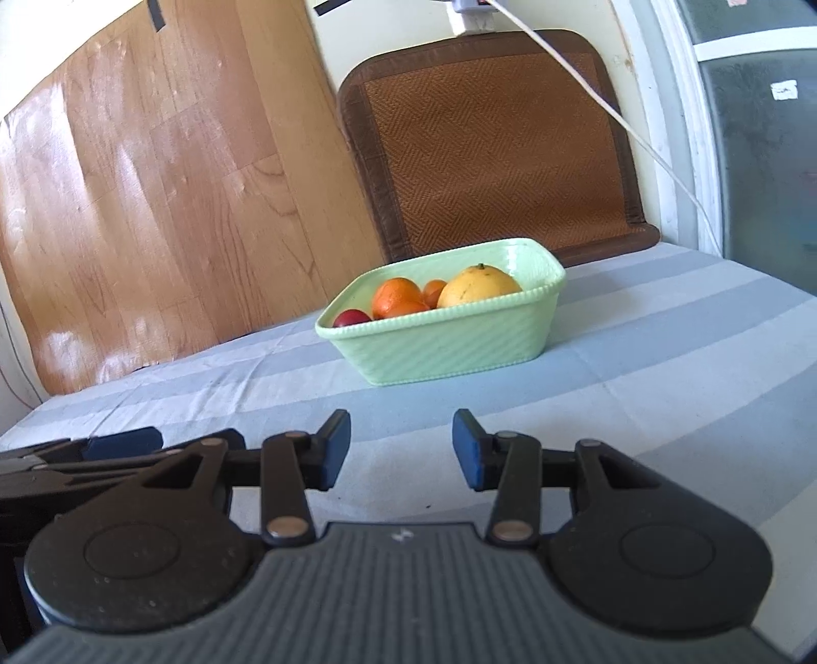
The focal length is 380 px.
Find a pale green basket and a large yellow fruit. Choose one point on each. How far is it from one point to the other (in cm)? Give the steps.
Pale green basket: at (500, 330), depth ≈ 22.2 cm
Large yellow fruit: at (478, 282), depth ≈ 23.6 cm
Difference in the image plane ≈ 3.2 cm
Depth difference = 23.6 - 22.2 = 1.4 cm
Straight-line distance = √(difference in the image plane² + depth difference²) = √(3.2² + 1.4²) = 3.5 cm
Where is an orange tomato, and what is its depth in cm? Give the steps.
Pixel: (395, 291)
Opposite edges: (371, 305), (417, 286)
Span in the image = √((417 - 371)² + (305 - 286)²) = 50 px
True span ≈ 3.6 cm
Distance from the camera = focal length × true span / span in the image = 380 × 3.6 / 50 = 27.4 cm
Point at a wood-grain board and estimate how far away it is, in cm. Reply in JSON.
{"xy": [183, 206], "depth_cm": 45.1}
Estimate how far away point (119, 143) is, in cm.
40.5
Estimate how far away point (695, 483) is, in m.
0.11
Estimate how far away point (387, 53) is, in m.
0.37
